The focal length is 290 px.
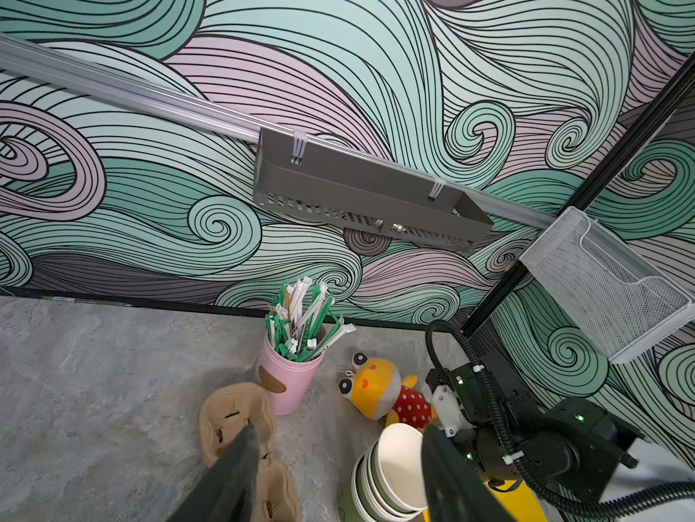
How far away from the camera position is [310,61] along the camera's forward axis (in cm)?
44.3

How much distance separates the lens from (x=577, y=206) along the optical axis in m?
0.70

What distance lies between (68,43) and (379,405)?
68.8 cm

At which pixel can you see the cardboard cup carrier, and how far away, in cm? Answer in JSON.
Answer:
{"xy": [232, 416], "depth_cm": 46.8}

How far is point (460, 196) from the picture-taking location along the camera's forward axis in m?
0.60

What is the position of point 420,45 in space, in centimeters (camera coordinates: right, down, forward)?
(11.2, -30.9, 46.0)

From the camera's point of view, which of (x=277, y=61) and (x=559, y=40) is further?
(x=559, y=40)

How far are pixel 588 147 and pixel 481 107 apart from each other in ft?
0.95

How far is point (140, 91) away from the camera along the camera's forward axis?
40.2 centimetres

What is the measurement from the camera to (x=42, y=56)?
358 mm

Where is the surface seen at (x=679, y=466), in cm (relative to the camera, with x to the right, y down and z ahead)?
(26.9, 15.5, 23.9)

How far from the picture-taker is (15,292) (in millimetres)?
528

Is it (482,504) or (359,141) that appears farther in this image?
(359,141)

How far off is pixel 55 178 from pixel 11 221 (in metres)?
0.12

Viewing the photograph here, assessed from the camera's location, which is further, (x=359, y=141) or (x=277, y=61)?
(x=359, y=141)

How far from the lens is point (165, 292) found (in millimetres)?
629

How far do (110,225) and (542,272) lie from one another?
0.90 metres

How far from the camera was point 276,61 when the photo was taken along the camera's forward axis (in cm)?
43.3
